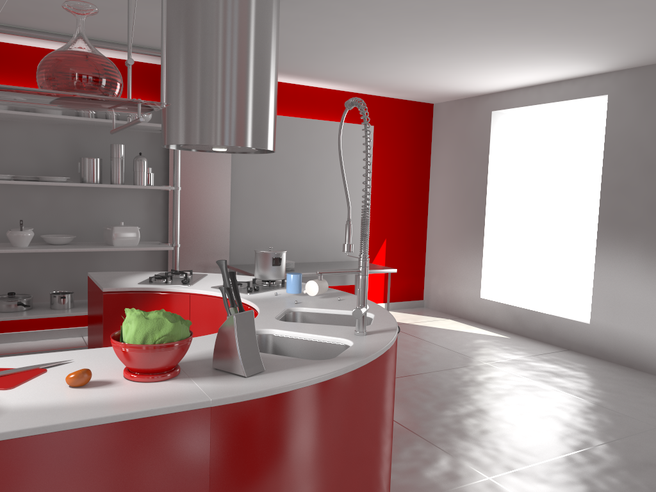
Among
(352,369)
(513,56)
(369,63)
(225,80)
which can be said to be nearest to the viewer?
(352,369)

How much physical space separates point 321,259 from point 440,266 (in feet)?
5.62

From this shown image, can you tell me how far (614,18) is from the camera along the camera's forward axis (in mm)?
3632

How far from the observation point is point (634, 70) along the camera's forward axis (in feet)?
16.1

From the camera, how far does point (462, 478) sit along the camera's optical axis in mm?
2900

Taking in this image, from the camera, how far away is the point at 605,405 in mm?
4016

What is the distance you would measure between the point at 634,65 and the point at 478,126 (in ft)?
6.20

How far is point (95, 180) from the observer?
4587mm

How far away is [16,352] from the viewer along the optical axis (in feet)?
15.7

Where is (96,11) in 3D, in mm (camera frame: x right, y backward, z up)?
(-617, -1514, 624)

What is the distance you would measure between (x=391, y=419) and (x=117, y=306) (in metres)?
1.64

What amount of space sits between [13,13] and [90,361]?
3.33 meters

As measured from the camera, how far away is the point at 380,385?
2025 millimetres

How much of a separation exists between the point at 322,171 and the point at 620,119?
2.88 m

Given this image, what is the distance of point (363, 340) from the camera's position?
6.96 ft

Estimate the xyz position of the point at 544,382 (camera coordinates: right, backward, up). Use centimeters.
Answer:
(171, -448, -108)

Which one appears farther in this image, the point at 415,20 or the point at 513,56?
the point at 513,56

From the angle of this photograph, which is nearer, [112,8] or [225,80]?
[225,80]

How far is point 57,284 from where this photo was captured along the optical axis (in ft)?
16.2

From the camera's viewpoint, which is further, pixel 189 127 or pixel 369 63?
pixel 369 63

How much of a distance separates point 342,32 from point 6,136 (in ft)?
9.36

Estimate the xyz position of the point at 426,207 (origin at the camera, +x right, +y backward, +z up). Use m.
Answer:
(1.27, -7.27, 0.49)

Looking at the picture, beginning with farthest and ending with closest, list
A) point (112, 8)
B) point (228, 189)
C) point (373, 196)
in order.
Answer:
1. point (373, 196)
2. point (228, 189)
3. point (112, 8)
